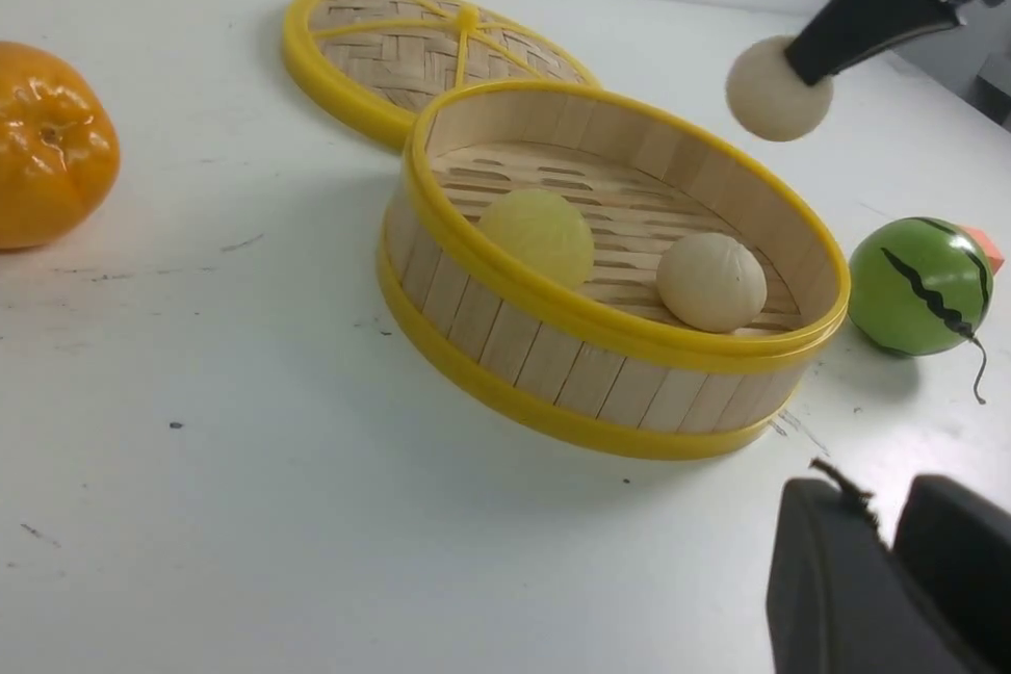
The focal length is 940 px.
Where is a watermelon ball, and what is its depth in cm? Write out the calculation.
Location: (921, 269)
Edge pixels: (919, 355), (922, 218)
Apparent size = √((922 - 919)² + (355 - 218)²) = 137 px
True size ≈ 7.4 cm
Depth = focal length · true size / apparent size = 940 · 7.4 / 137 = 50.8 cm
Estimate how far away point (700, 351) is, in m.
0.367
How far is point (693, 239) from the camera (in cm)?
43.9
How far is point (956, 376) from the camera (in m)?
0.543
